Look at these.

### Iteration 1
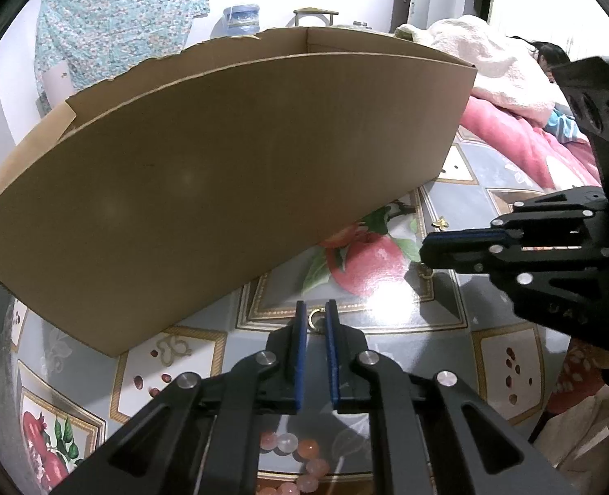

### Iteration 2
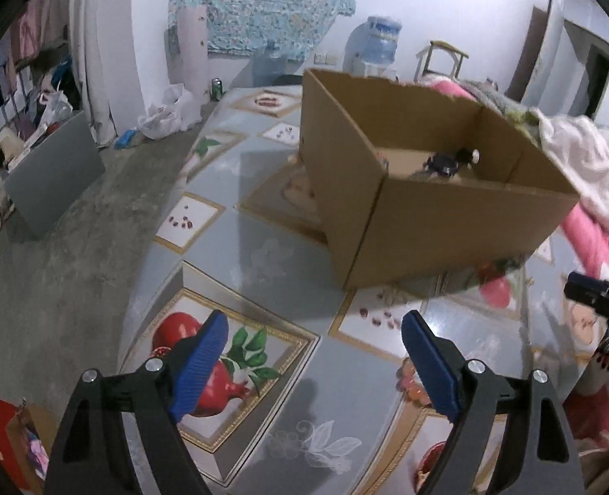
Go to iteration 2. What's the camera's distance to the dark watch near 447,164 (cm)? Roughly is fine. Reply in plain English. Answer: 31 centimeters.
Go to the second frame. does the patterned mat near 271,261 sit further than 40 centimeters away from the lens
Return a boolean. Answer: False
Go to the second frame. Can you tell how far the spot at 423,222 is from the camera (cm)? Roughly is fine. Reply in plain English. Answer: The camera is 14 centimeters from the spot at 423,222.
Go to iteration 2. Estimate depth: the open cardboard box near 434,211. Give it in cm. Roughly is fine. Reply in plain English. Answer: About 13 centimeters.
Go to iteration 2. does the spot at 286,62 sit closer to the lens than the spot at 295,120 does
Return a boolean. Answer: False
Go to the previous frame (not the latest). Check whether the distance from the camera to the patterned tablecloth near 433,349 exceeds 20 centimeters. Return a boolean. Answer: False
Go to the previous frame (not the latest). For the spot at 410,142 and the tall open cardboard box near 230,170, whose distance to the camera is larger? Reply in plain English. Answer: It would be the spot at 410,142.
